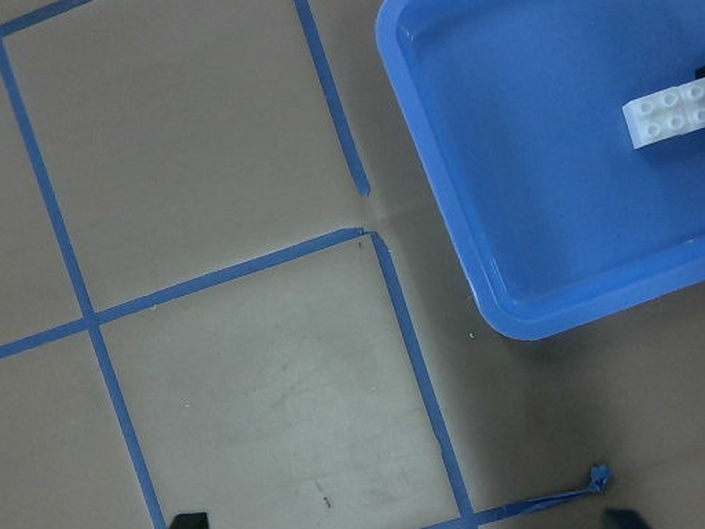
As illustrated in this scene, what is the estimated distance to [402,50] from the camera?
45.9 centimetres

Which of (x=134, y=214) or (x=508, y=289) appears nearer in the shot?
(x=508, y=289)

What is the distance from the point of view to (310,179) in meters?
0.493

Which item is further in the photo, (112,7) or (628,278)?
(112,7)

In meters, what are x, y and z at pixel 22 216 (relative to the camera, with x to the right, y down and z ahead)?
(-0.267, -0.038, 0.521)

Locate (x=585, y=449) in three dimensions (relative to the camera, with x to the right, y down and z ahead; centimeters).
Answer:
(17.6, 13.9, 47.4)

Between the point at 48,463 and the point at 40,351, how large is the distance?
93 millimetres

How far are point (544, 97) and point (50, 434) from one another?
47.2 cm

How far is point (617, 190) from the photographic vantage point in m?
0.465

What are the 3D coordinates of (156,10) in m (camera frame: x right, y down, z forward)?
(-0.152, -0.197, 0.504)

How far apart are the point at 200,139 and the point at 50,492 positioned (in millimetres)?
316

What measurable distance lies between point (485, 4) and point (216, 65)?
20.6 cm

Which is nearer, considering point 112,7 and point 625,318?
point 625,318

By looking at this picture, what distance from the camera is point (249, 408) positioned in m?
0.504

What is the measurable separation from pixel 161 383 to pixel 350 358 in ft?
0.506

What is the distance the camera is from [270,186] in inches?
19.57

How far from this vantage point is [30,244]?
520 millimetres

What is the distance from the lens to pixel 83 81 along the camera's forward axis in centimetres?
51.2

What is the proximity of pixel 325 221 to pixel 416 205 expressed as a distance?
7.0cm

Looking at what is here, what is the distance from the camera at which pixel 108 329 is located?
1.690 feet

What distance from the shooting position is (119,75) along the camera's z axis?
0.508m
